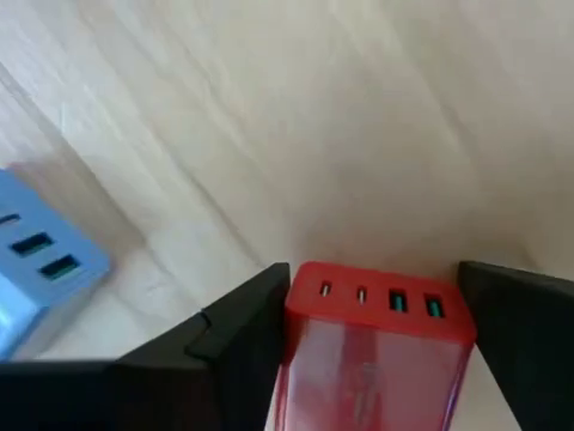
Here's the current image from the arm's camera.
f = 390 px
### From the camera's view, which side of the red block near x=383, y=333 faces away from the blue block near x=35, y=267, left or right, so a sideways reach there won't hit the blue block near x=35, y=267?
Right.

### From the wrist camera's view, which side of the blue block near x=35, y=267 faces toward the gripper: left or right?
Right.

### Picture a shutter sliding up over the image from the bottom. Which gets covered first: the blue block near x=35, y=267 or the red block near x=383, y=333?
The red block.

